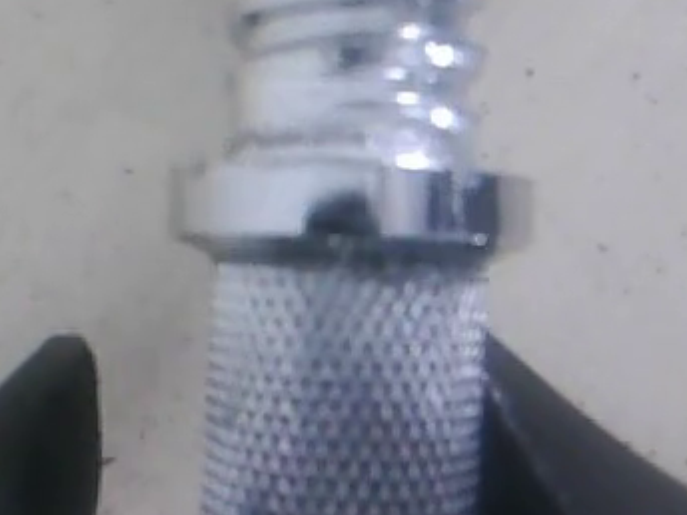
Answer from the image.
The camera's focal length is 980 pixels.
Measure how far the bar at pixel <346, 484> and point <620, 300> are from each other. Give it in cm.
Somewhere around 6.7 cm.
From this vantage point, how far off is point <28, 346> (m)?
Estimated at 0.132 m.
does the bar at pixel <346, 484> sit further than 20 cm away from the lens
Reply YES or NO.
NO
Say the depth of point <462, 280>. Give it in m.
It's roughly 0.087 m from the lens.
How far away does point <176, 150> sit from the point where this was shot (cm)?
13.4 cm from the camera.
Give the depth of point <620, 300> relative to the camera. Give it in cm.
I'd estimate 13.7 cm.
